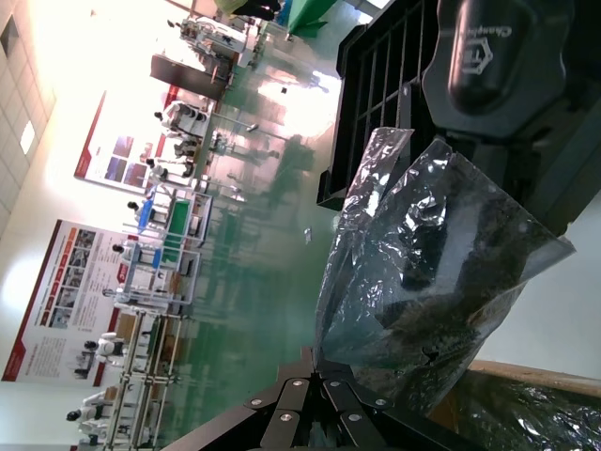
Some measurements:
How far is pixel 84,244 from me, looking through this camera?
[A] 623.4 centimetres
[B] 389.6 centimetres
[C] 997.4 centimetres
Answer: [A] 623.4 centimetres
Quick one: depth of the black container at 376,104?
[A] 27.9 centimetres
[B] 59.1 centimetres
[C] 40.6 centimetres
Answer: [B] 59.1 centimetres
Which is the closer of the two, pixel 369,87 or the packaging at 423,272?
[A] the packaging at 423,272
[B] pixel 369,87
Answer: [A] the packaging at 423,272
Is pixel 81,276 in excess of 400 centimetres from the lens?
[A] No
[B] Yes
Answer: [B] Yes
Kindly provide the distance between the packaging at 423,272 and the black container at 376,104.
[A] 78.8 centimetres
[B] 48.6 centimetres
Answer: [B] 48.6 centimetres
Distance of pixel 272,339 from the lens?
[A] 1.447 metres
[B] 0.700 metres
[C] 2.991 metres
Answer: [C] 2.991 metres
